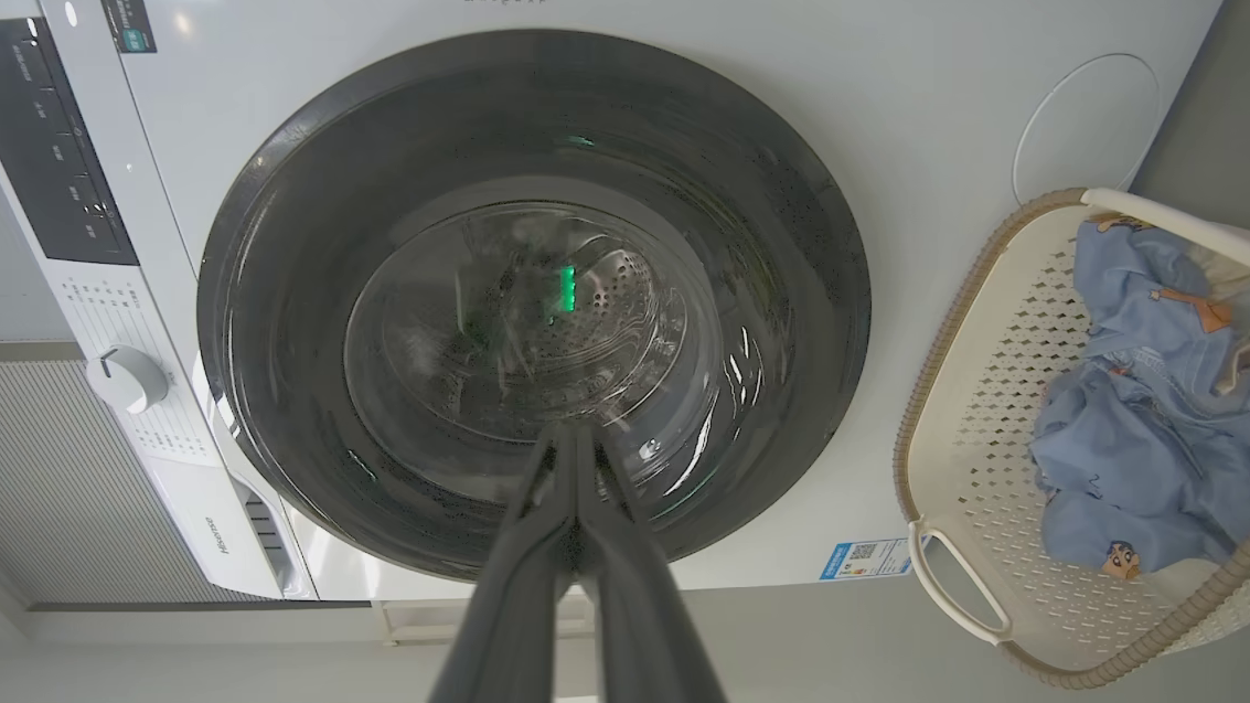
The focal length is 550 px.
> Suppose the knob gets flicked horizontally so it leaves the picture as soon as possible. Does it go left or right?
Left.
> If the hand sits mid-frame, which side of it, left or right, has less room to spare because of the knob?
Left.
